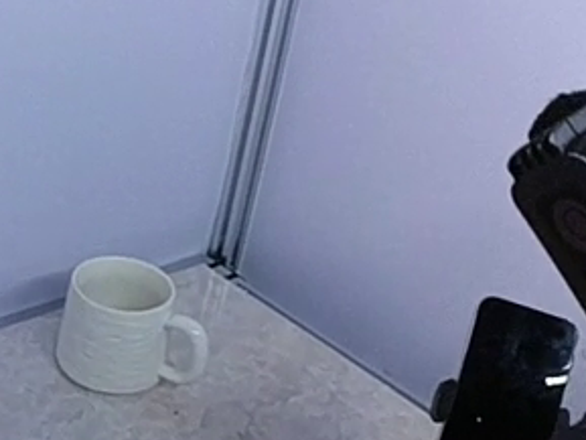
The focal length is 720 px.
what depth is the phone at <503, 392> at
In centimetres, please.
41.7 centimetres
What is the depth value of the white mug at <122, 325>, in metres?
0.560 metres
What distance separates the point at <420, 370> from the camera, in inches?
30.3 inches
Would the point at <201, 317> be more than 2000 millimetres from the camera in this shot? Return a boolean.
false
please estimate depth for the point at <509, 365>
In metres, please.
0.421 metres
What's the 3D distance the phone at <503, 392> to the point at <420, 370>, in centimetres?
35.7 centimetres
